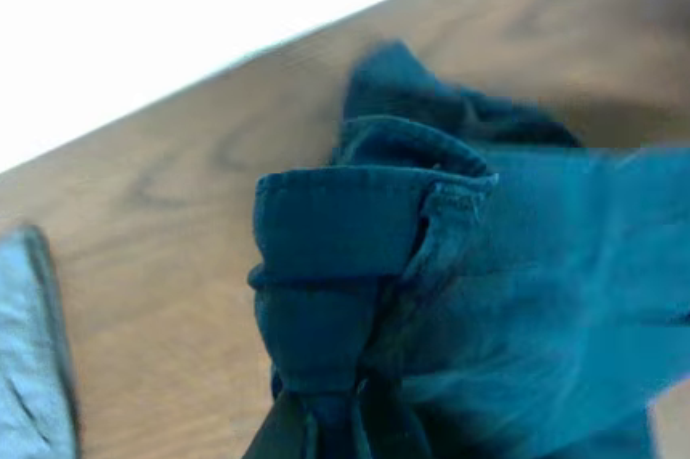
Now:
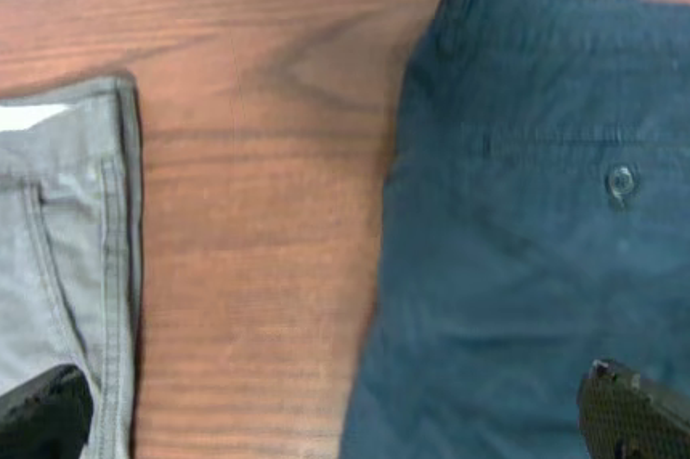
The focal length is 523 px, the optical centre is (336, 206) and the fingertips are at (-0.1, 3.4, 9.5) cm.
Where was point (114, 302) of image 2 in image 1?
[50, 379]
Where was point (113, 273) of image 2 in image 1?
[44, 359]
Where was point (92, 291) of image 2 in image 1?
[31, 376]
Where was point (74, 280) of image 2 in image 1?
[17, 372]
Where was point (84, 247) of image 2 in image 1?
[22, 348]
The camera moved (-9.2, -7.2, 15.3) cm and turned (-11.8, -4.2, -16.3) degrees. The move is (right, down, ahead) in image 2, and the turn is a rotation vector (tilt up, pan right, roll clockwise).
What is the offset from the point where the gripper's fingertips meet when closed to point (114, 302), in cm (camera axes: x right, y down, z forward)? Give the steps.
Match in image 1: (50, 379)
Lens distortion: small
With the camera's turn undone = (50, 379) rotated by (11.8, 4.2, 16.3) degrees = (86, 188)
Shift in y = 188 − 302 = -114 px
Pixels from centre = 188 − 206 = -18 px
Depth = (focal length × move down − pixels from centre × move ahead) / shift = (523 × (-7.2) − (-18) × 15.3) / (-114) = (-3765.6 − (-275.4)) / (-114) = -3490.2 / (-114) = 30.6 cm
Right of the camera = (x − centre x) × depth / focal length = (114 − 336) × 30.6 / 523 = -13.0 cm
Down from the camera = (y − centre y) × depth / focal length = (302 − 206) × 30.6 / 523 = 5.6 cm
Offset = (right, down, depth) − fingertips = (-13.0, 5.6, 30.6) − (-0.1, 3.4, 9.5) = (-12.9, 2.2, 21.1) cm
Would closing now pinch that exact spot? no
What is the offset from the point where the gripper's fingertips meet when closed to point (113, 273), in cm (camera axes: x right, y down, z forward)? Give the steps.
Match in image 1: (44, 359)
Lens distortion: small
With the camera's turn undone = (44, 359) rotated by (11.8, 4.2, 16.3) degrees = (83, 168)
Shift in y = 168 − 273 = -105 px
Pixels from centre = 168 − 206 = -38 px
Depth = (focal length × move down − pixels from centre × move ahead) / shift = (523 × (-7.2) − (-38) × 15.3) / (-105) = (-3765.6 − (-581.4)) / (-105) = -3184.2 / (-105) = 30.3 cm
Right of the camera = (x − centre x) × depth / focal length = (113 − 336) × 30.3 / 523 = -12.9 cm
Down from the camera = (y − centre y) × depth / focal length = (273 − 206) × 30.3 / 523 = 3.9 cm
Offset = (right, down, depth) − fingertips = (-12.9, 3.9, 30.3) − (-0.1, 3.4, 9.5) = (-12.8, 0.5, 20.8) cm
Would closing now pinch that exact spot? no
